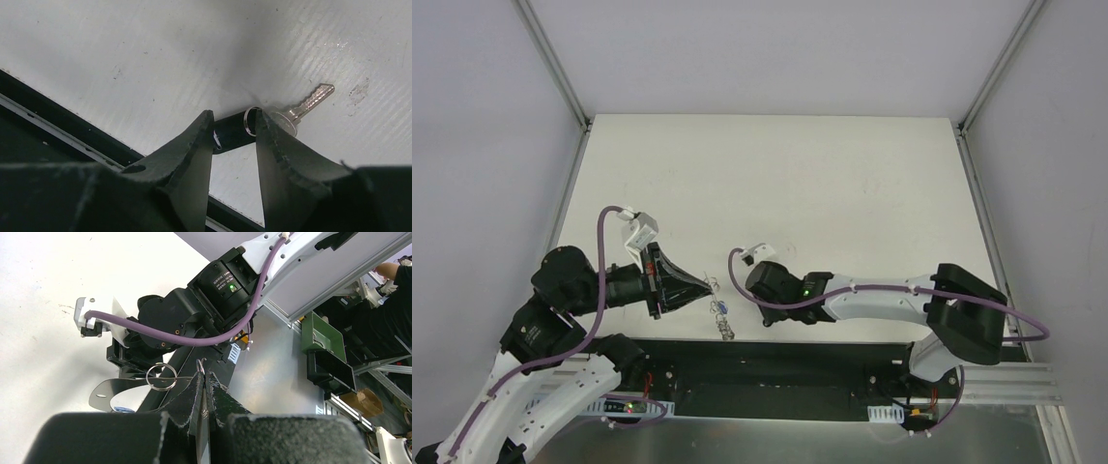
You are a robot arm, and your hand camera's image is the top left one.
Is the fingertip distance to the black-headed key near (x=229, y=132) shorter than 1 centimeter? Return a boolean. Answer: false
